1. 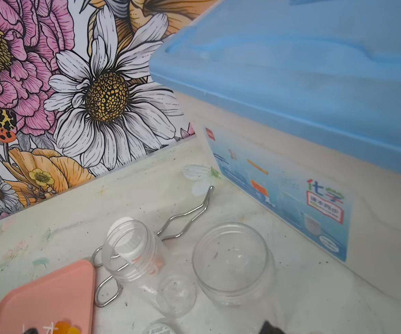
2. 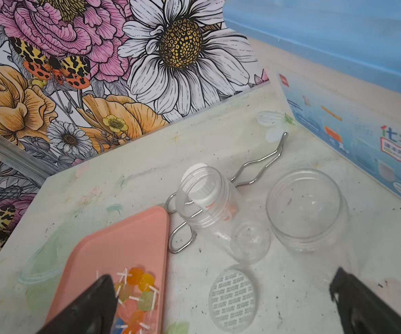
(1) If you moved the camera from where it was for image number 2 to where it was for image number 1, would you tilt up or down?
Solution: Up
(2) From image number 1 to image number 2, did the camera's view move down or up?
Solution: Down
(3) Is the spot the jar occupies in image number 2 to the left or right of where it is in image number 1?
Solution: Right
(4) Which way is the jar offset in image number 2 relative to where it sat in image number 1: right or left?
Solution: Right
